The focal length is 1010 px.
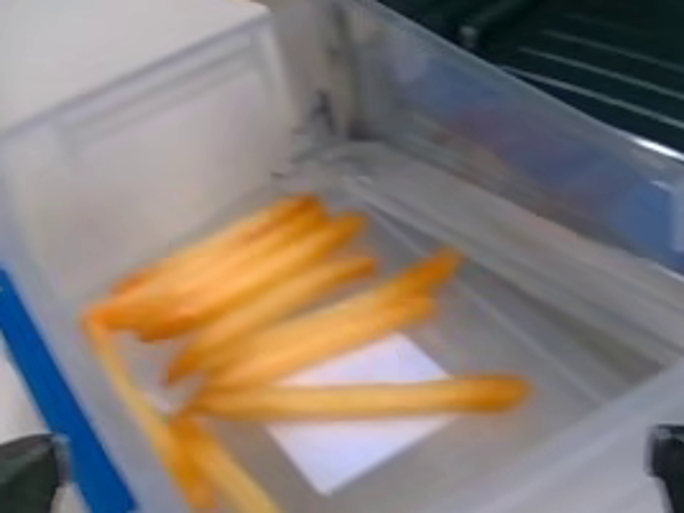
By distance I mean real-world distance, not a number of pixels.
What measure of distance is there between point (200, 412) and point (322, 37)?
5.58 inches

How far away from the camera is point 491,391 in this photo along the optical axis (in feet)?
0.930

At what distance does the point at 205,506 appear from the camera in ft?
0.855

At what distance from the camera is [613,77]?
0.372 metres

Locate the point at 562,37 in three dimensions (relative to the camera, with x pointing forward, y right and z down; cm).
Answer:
(39.8, 8.3, -8.2)

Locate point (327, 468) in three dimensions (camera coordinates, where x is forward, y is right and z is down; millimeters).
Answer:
(280, -4, 59)

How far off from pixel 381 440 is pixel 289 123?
134 millimetres

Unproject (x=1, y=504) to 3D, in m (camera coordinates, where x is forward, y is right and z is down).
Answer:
(0.081, -0.028, 0.020)

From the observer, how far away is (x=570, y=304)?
313 mm

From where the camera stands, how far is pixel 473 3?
1.285ft

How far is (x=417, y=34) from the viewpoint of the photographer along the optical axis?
0.321 meters

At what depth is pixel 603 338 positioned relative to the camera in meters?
0.301

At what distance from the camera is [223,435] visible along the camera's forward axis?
294mm

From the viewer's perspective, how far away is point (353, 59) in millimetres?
362
